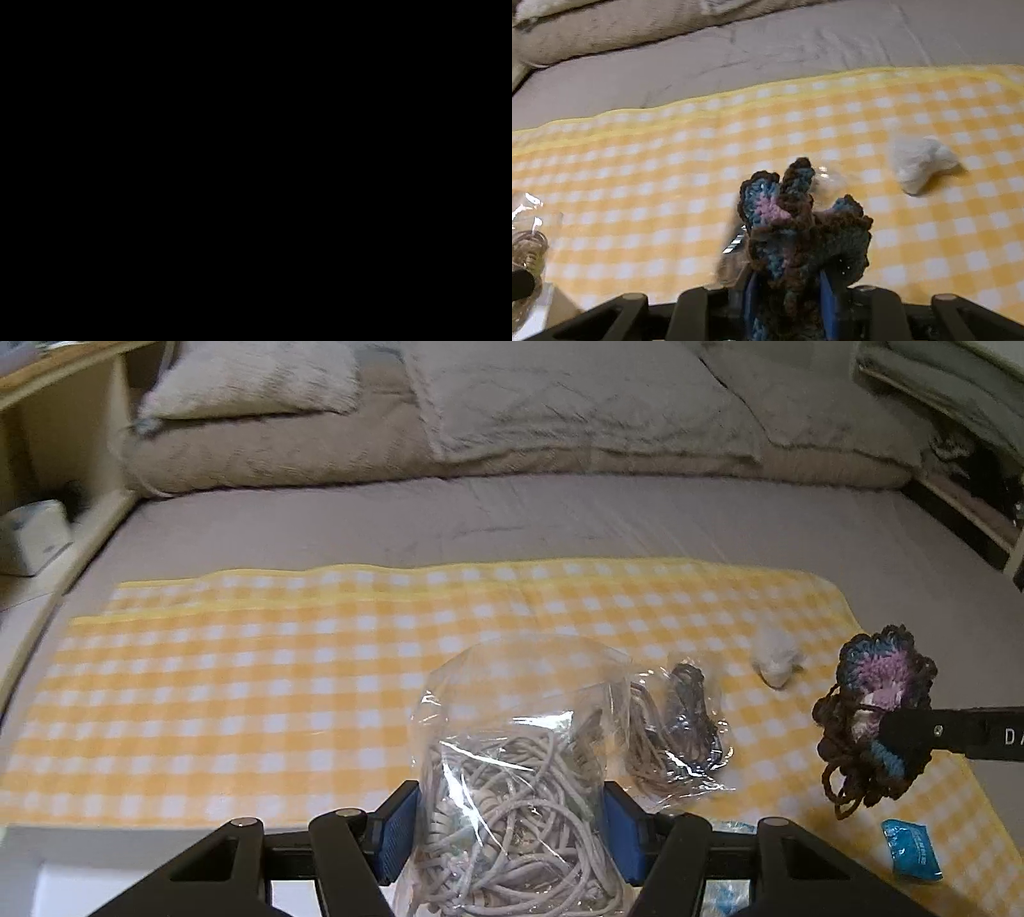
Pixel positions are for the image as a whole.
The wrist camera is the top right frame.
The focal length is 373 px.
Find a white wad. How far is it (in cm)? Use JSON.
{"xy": [921, 160], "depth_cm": 33.7}
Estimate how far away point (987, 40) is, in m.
0.523
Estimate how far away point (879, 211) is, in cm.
35.3
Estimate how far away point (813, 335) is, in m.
0.120
